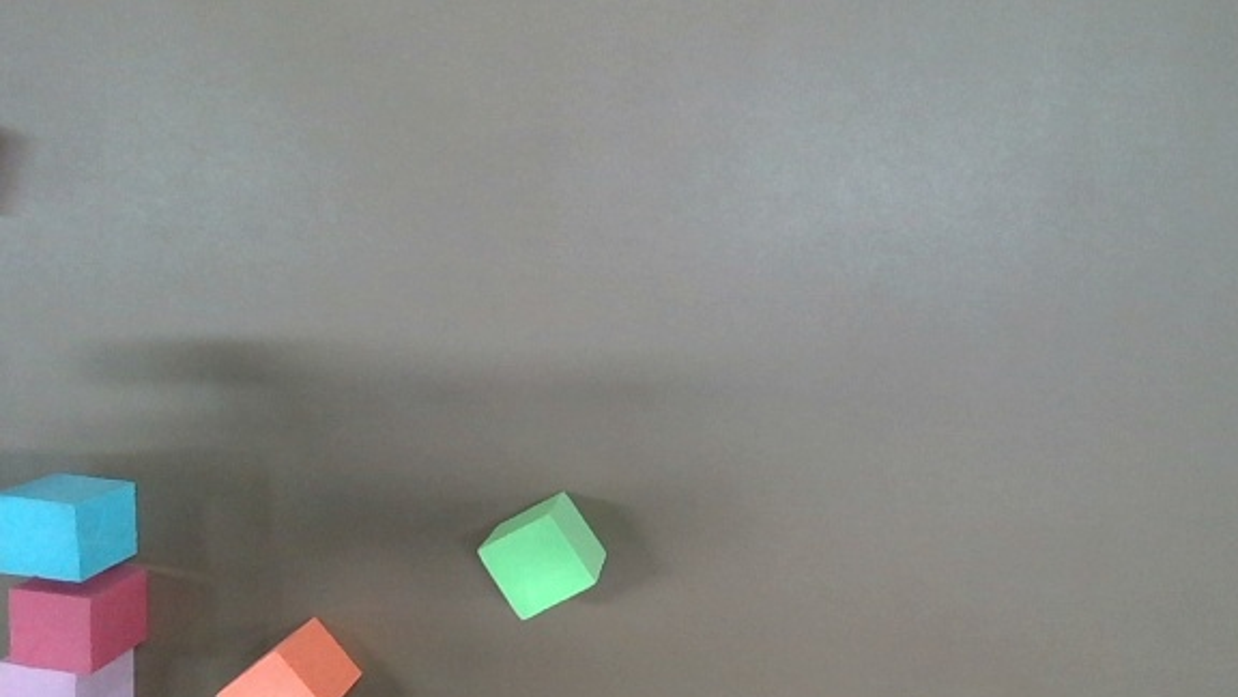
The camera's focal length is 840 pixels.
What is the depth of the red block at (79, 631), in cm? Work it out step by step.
True size ≈ 6.6 cm
Edges: (72, 584), (87, 673)
Size in the image = sqrt((87 - 72)^2 + (673 - 584)^2) = 90 px
Distance = focal length * true size / size in the image = 840 * 6.6 / 90 = 61.6 cm
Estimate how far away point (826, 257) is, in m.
0.58
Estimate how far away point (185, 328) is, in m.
0.61
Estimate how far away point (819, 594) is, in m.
0.63
